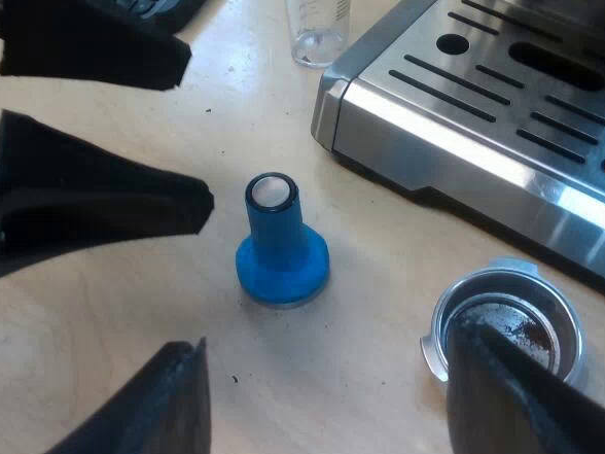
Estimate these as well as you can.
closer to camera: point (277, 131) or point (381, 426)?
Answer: point (381, 426)
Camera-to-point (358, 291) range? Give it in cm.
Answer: 33.7 cm
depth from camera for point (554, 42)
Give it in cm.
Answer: 36.2 cm
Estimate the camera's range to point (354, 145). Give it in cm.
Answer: 36.1 cm
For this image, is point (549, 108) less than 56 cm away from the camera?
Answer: yes
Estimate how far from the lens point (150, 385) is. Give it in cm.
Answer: 9.8 cm
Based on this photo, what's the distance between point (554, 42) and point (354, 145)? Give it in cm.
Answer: 12.9 cm
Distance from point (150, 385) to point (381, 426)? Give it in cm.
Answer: 21.7 cm
